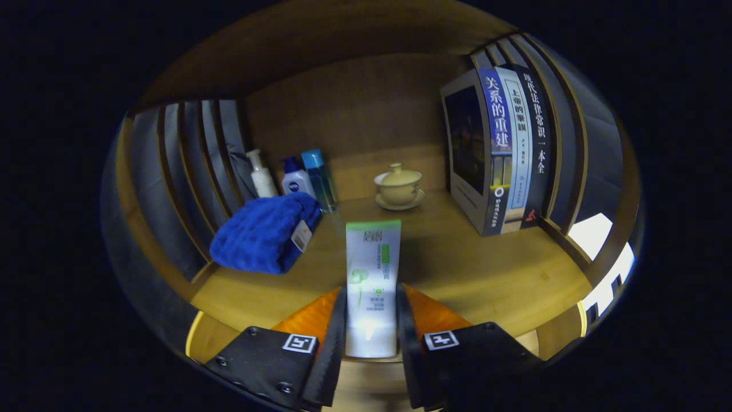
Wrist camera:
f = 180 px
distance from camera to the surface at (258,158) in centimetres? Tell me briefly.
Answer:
Somewhere near 37.4 centimeters.
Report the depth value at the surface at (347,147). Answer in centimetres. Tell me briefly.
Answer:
Close to 42.6 centimeters.
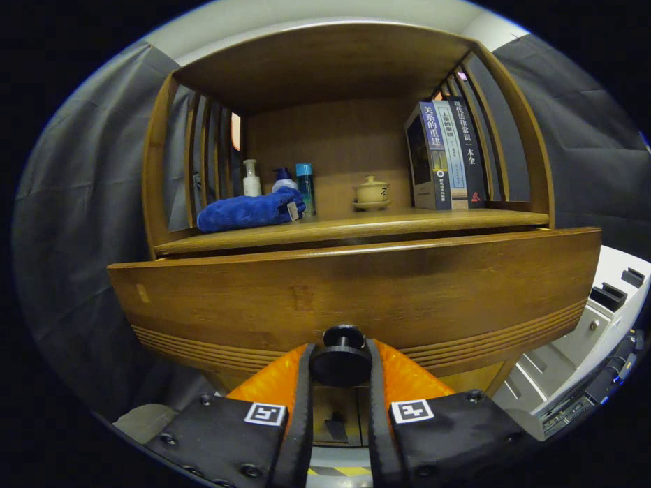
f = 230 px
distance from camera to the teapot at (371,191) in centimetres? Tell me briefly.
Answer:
Somewhere near 58.7 centimeters.
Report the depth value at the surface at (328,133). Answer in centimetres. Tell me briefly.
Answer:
Close to 65.9 centimeters.
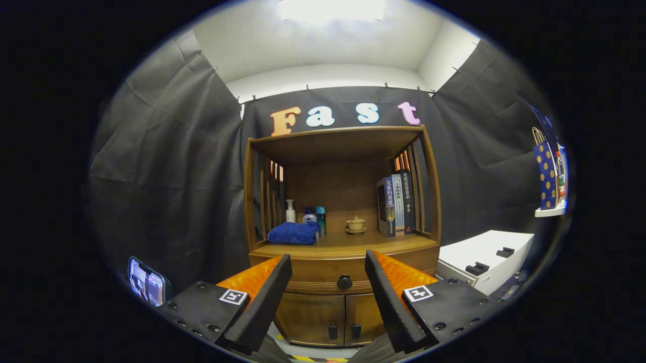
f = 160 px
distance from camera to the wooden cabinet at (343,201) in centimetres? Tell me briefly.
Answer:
Somewhere near 91.9 centimeters.
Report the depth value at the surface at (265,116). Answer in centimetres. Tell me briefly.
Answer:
Close to 124.0 centimeters.
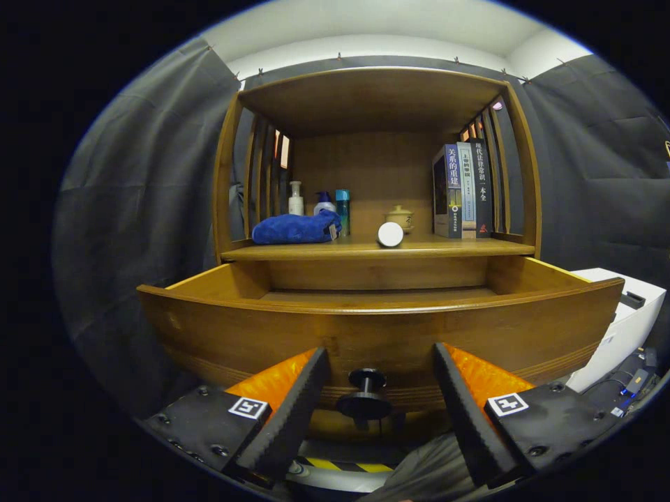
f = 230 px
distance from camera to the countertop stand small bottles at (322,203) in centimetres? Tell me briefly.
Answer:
Somewhere near 66.8 centimeters.
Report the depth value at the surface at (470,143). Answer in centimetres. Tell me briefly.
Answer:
Close to 41.3 centimeters.
